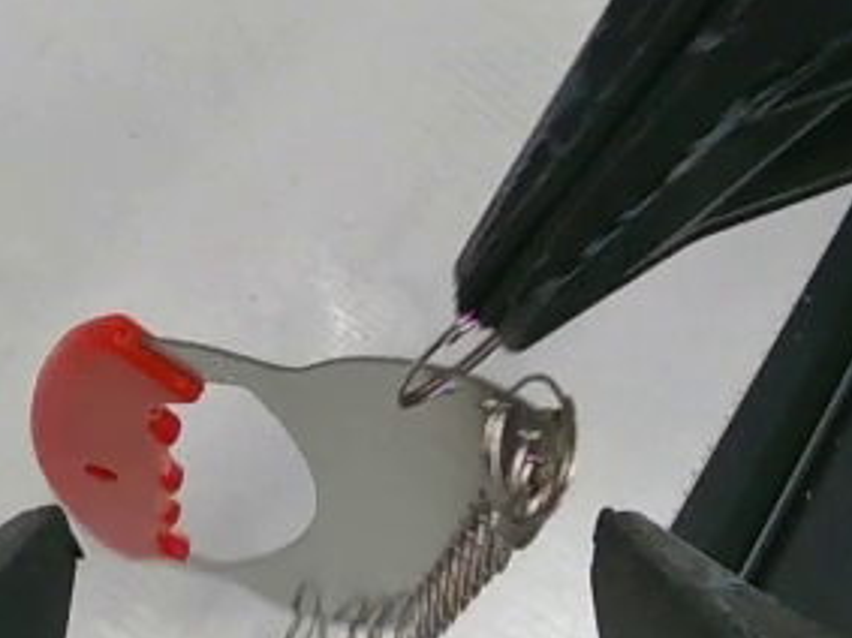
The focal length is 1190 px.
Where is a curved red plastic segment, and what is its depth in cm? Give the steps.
Position in the image: (109, 380)
Endpoints: (32, 428), (173, 441)
Size in pixels = sqrt((173 - 32)^2 + (441 - 428)^2) = 142 px
Actual size: about 2.5 cm
Depth = focal length * actual size / size in pixels = 1190 * 2.5 / 142 = 21.0 cm
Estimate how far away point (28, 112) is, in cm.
38.8
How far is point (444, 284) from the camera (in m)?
0.406
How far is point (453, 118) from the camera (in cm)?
42.3
